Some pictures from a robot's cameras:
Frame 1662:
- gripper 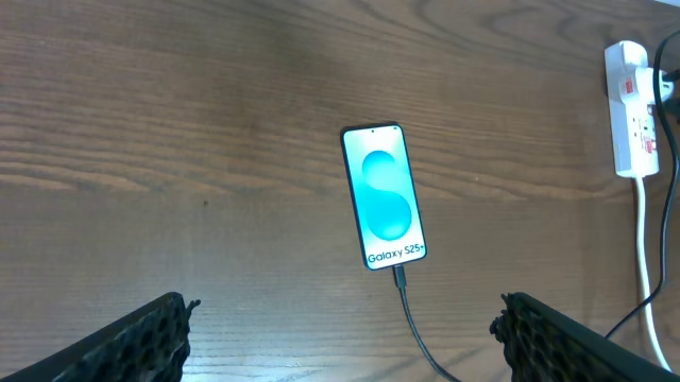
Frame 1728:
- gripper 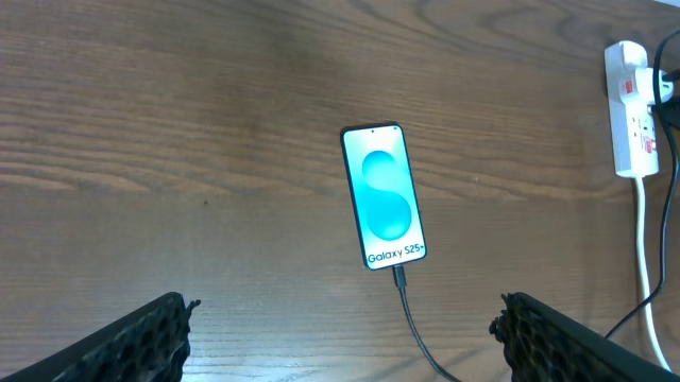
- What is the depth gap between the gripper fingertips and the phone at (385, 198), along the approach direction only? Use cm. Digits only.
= 27.3
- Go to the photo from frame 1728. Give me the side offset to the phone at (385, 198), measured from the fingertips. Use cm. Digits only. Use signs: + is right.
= 4.7
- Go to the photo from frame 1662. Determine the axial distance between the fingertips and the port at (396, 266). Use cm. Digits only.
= 23.8
